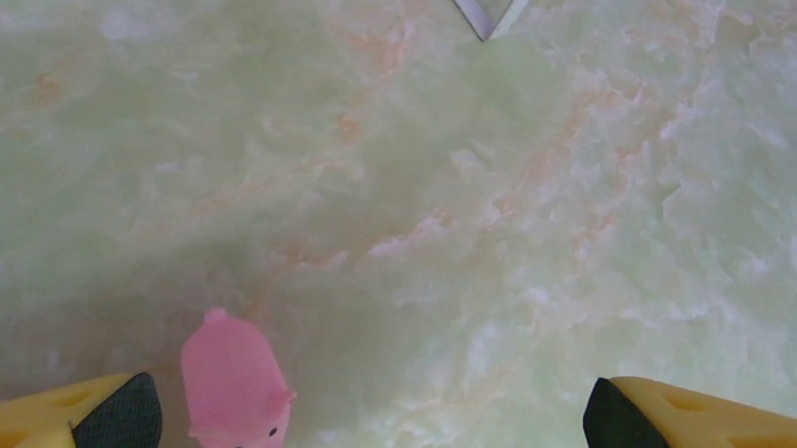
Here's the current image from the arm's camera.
| gripper advance needed to reach the pink pig at (240, 395) | 0.040 metres |
| left-right and up-down from the tool axis to the pink pig at (240, 395) | left 0.041 metres, down 0.054 metres |
